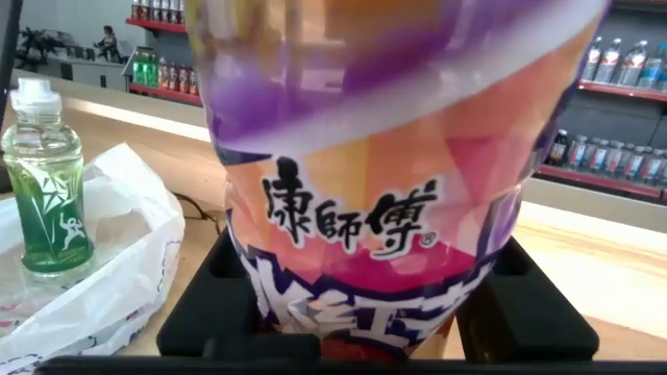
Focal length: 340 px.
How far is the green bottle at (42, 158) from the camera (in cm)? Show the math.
Real span ≈ 20.2 cm
Opposite edges: (33, 79), (57, 276)
Span in the image = sqrt((57 - 33)^2 + (276 - 79)^2) = 198 px
Distance = focal length * real span / span in the image = 340 * 20.2 / 198 = 34.7 cm
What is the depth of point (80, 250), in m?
0.375
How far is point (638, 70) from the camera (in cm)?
144.1
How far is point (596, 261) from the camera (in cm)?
42.7
